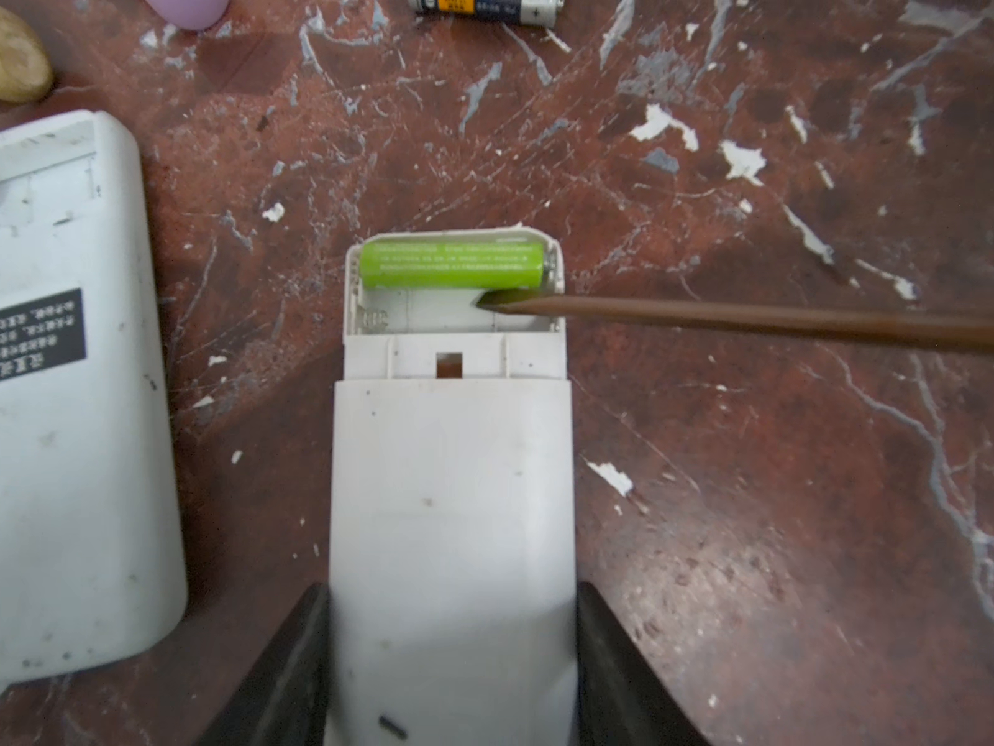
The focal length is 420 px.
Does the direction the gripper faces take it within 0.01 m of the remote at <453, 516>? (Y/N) N.
